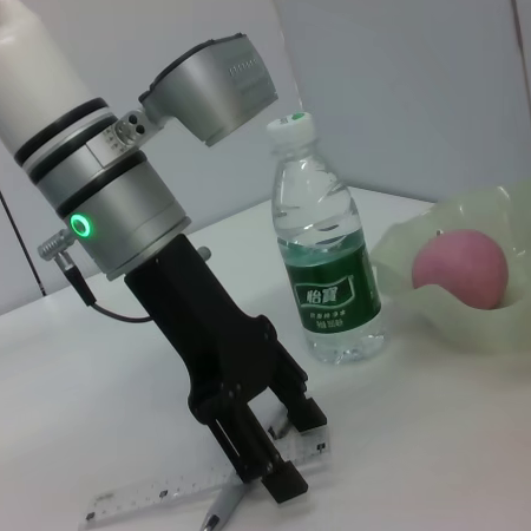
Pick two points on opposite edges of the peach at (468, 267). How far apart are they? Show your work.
Actual size ≈ 6.2 cm
Edge pixels: (420, 251), (506, 280)
Size in the image = sqrt((506 - 420)^2 + (280 - 251)^2) = 91 px
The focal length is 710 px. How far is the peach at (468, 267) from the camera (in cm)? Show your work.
Depth = focal length * actual size / size in the image = 710 * 6.2 / 91 = 48.4 cm
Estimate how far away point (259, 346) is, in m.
0.393
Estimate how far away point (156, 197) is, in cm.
38.1
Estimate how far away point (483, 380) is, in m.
0.454
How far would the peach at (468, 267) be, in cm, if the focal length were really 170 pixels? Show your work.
Depth = focal length * actual size / size in the image = 170 * 6.2 / 91 = 11.6 cm
